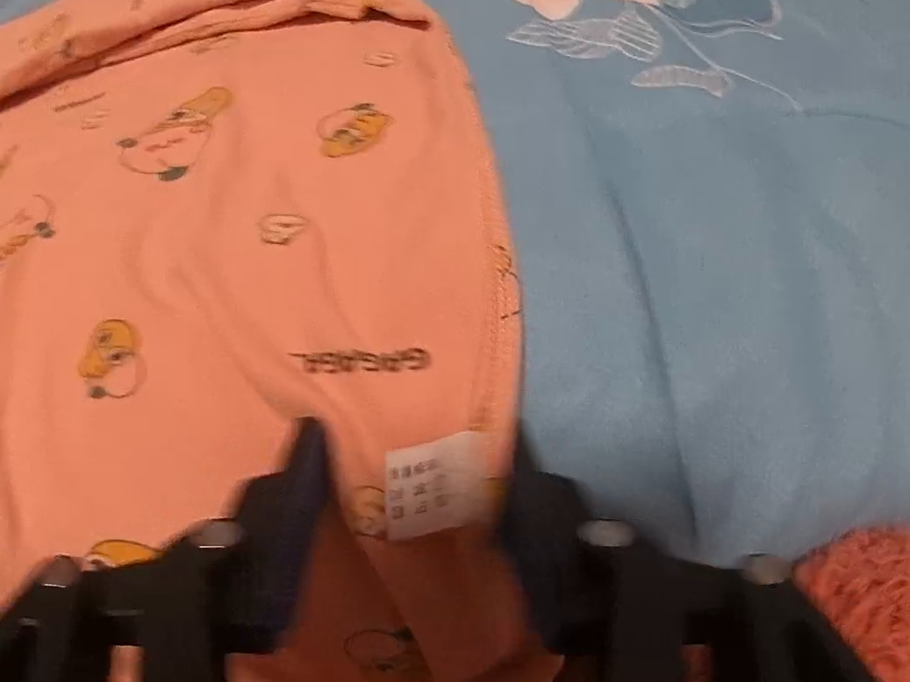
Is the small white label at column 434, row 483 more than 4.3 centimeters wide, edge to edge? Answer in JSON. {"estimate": false}
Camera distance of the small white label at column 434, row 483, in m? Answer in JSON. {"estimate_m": 0.109}
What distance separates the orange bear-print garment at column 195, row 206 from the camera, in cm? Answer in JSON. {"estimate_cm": 16.1}
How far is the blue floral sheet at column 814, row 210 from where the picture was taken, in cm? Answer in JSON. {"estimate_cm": 13.5}
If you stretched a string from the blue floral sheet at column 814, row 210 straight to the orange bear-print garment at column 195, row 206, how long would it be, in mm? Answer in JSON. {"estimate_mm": 197}
